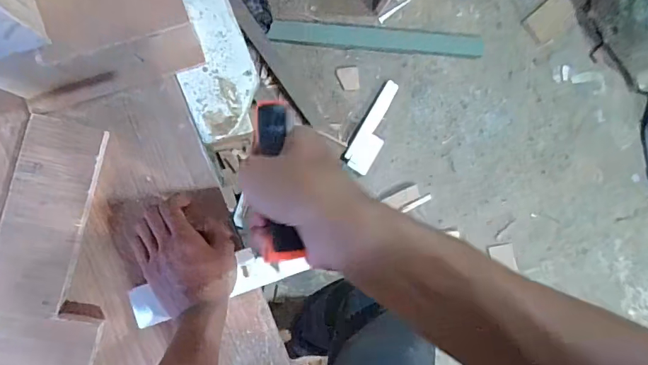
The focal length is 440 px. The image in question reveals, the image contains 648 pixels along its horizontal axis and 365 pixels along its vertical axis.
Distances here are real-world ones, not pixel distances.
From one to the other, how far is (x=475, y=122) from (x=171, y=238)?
3.574ft

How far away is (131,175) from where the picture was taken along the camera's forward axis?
49.7 cm

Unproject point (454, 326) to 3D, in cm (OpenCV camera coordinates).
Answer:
(6.5, 7.2, 21.8)

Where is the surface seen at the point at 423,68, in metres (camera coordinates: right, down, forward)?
(0.295, -0.337, 1.295)

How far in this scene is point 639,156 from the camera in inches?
53.37

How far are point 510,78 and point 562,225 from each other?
48.4 cm

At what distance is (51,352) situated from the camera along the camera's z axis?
47.0cm

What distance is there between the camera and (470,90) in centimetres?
131.5

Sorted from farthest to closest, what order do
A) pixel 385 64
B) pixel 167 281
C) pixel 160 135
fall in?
pixel 385 64, pixel 160 135, pixel 167 281

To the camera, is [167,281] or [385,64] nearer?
[167,281]

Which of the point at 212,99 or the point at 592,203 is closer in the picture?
the point at 212,99

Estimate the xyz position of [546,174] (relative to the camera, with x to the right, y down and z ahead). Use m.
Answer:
(0.690, -0.025, 1.353)

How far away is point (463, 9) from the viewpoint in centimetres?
129.1

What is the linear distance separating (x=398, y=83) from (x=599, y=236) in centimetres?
79.3

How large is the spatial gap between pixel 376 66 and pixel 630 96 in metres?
0.788

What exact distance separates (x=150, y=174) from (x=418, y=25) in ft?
3.385

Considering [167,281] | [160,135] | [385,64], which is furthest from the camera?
[385,64]

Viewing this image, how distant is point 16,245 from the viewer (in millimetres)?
464

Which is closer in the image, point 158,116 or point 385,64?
point 158,116

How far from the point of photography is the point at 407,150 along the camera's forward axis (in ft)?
4.246

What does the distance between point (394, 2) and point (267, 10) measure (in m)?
0.365

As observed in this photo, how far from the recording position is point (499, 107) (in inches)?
52.38

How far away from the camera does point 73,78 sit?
455mm
